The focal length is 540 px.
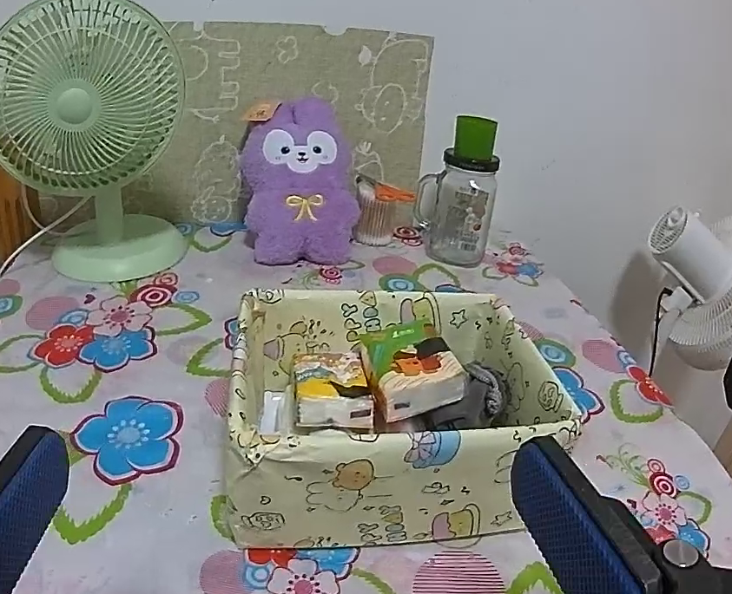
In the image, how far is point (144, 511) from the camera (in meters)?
0.30

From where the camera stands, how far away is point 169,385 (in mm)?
413

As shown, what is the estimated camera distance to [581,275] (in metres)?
0.92

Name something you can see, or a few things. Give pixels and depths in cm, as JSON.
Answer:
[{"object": "green lid", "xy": [476, 139], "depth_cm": 61.8}, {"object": "green desk fan", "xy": [87, 133], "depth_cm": 43.5}, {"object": "white floor fan", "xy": [716, 281], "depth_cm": 74.4}, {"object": "small cup", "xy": [378, 216], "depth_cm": 69.7}, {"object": "purple plush toy", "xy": [301, 186], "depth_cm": 61.6}, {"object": "pale yellow cartoon-print box", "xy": [352, 498], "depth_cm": 26.7}]

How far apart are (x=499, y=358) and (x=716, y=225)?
0.73m

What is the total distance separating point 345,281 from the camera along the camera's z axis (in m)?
0.61

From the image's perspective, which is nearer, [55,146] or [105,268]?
[55,146]

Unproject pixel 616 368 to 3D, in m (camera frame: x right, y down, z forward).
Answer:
(0.261, 0.074, 0.506)

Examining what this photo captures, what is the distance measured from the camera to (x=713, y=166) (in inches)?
34.46

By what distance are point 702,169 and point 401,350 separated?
0.87m

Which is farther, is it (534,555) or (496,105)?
(496,105)

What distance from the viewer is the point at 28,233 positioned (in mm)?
640

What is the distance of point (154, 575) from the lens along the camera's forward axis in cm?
26.1

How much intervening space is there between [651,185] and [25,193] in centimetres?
102.1

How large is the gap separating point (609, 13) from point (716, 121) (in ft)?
1.11

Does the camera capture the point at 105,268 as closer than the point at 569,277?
Yes

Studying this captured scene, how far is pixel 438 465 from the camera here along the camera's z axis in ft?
0.87

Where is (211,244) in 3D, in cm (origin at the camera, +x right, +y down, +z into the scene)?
(-19.8, -6.7, 66.6)
